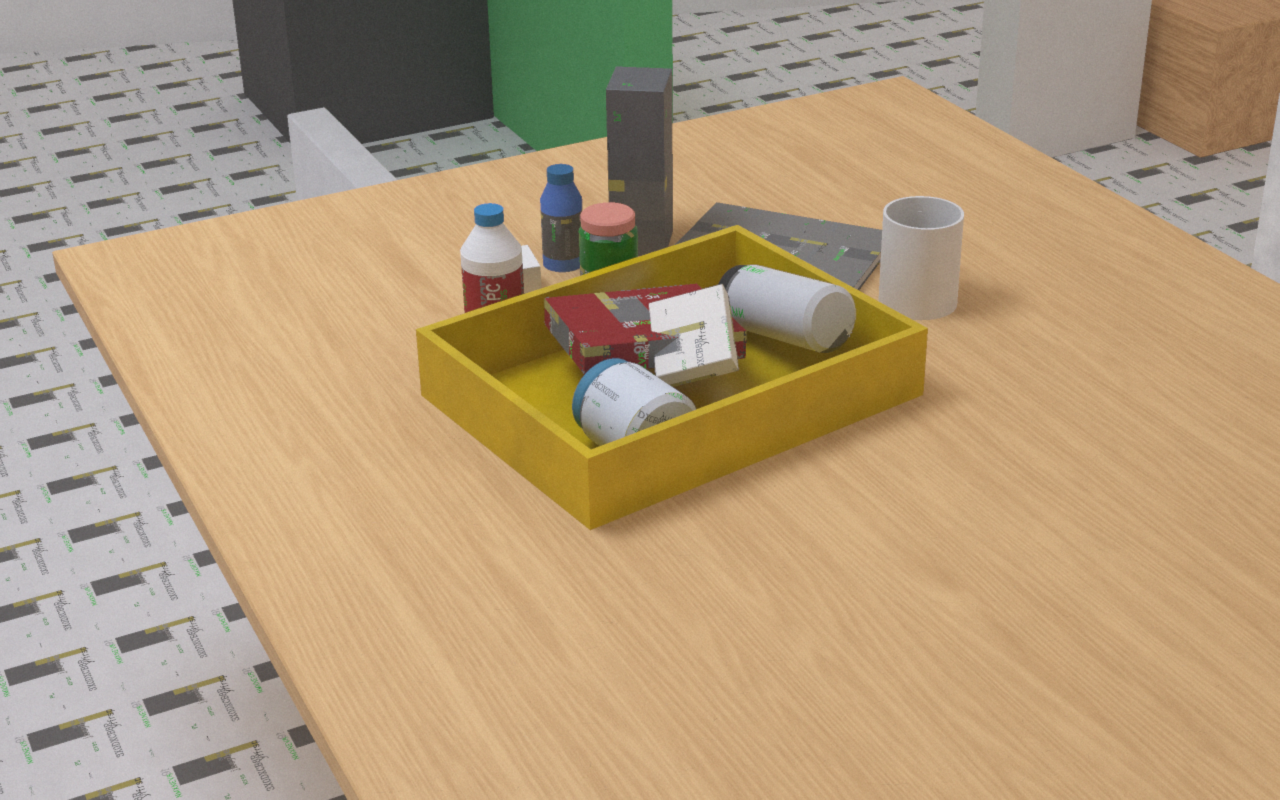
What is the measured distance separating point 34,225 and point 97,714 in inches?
64.98

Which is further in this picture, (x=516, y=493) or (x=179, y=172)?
(x=179, y=172)

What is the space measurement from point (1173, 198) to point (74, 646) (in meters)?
2.407

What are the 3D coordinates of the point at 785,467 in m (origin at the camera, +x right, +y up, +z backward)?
(0.136, -0.063, -1.772)

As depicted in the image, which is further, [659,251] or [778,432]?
[659,251]

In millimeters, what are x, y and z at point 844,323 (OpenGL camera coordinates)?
(202, 75, -1875)

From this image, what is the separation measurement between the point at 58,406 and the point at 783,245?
1.611 m

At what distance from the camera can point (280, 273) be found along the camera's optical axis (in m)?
2.142

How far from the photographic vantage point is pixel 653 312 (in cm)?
183.8

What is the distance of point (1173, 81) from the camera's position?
4.132 m

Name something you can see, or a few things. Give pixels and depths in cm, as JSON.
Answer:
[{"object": "jar", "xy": [790, 307], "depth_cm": 186.7}, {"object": "mug", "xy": [921, 256], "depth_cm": 198.5}]

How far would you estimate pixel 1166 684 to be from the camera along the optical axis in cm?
148.8

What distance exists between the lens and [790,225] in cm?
220.1

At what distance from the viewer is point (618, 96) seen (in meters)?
2.073

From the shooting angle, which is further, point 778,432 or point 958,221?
point 958,221

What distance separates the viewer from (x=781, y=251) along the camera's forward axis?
6.562 ft

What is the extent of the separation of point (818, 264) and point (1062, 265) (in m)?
0.276

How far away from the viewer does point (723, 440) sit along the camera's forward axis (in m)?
1.740
